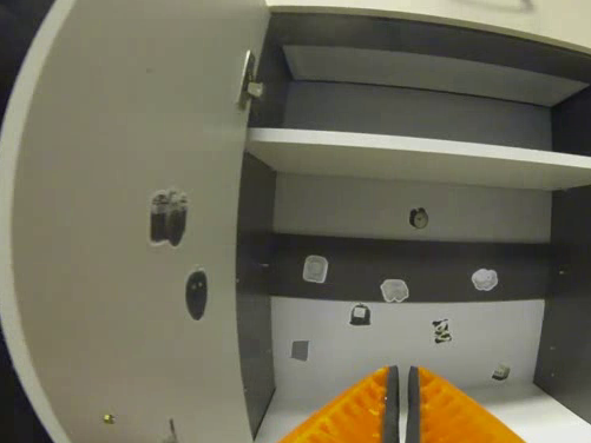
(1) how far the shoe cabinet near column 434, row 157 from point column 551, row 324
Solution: 44.2 cm
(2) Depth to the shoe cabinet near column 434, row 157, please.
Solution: 34.7 cm
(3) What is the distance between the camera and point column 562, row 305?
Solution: 48.7 cm
